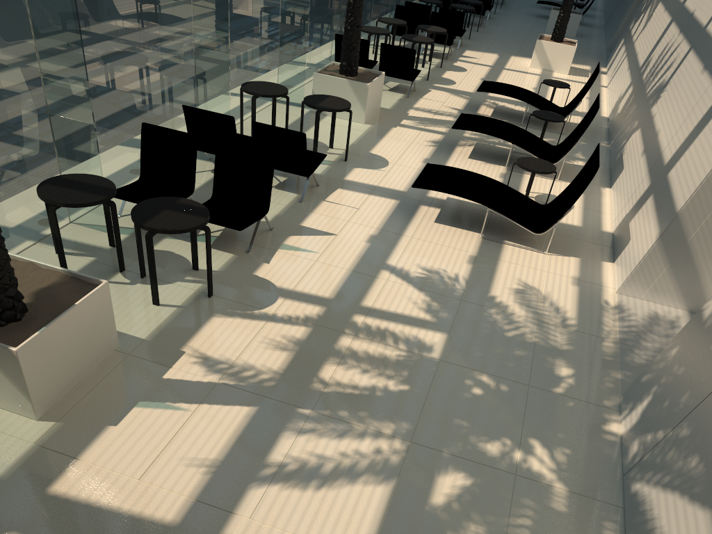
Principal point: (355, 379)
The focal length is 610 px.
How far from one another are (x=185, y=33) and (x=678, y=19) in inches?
337

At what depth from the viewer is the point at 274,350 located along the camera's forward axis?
17.6 feet

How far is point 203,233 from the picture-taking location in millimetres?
6832

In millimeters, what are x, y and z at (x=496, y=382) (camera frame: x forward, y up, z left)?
(5388, -26, -1251)

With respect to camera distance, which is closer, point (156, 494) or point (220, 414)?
point (156, 494)

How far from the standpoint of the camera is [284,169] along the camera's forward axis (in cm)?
770

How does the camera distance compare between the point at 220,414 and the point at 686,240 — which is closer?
the point at 220,414

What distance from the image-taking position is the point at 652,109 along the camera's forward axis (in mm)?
9349

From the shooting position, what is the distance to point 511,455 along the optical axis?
4.71 m

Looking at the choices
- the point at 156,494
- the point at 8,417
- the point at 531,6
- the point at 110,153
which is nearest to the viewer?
the point at 156,494

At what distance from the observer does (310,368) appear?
5.23 m

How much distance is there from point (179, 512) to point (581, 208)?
730 centimetres

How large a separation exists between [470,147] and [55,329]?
8.00m

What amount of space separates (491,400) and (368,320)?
1459 millimetres

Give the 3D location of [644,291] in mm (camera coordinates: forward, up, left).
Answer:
(6804, 989, -3235)

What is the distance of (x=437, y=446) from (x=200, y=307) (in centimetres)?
263

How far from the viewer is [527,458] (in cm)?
470

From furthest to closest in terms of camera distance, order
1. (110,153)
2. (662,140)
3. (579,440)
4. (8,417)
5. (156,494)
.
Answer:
(662,140)
(110,153)
(579,440)
(8,417)
(156,494)

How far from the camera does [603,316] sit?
650 centimetres

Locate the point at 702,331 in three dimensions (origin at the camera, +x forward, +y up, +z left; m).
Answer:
(4.55, 0.36, -2.60)

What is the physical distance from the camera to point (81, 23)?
600cm

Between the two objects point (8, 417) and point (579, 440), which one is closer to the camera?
point (8, 417)

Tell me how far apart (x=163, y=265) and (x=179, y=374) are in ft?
5.76
